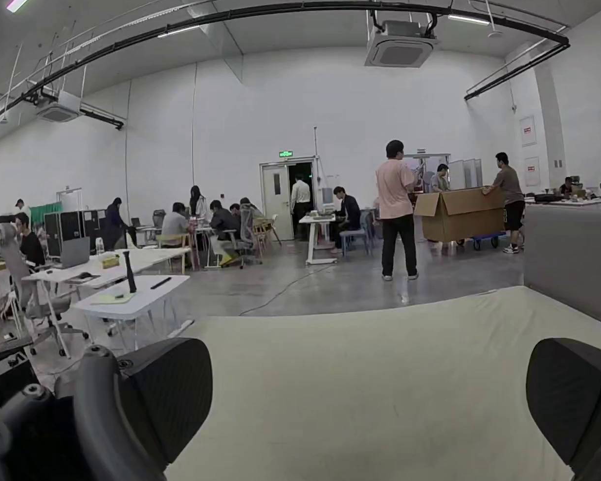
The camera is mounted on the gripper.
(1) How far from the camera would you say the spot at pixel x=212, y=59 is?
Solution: 685.6 centimeters
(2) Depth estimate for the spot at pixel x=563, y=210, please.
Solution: 92.6 centimeters
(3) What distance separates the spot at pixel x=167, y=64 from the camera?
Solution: 670.2 centimeters
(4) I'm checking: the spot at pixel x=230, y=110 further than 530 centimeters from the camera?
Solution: Yes
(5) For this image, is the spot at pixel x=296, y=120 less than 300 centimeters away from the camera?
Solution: No
